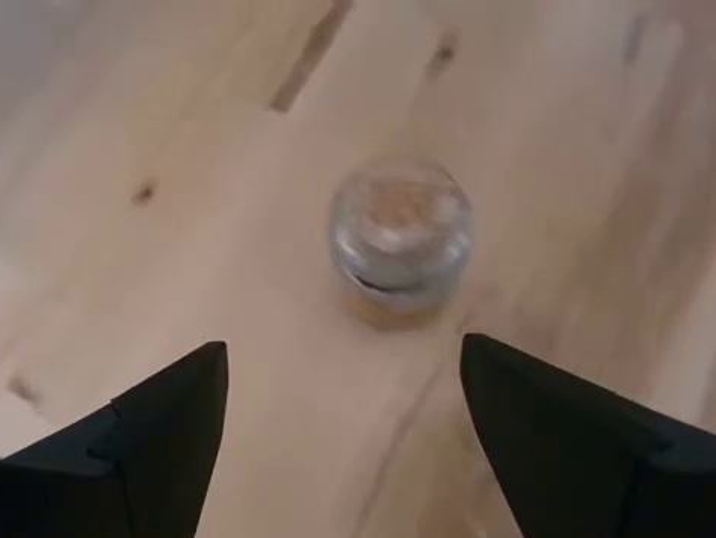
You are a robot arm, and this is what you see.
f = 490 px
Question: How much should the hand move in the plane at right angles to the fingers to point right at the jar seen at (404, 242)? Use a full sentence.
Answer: Before approaching the jar seen at (404, 242), the arm must first move 1.8 centimeters right and 2.0 centimeters up.

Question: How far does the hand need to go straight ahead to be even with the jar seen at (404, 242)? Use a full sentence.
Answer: Along the gripper's pointing direction, the jar seen at (404, 242) lies ahead of the fingertips by 2.7 centimeters.

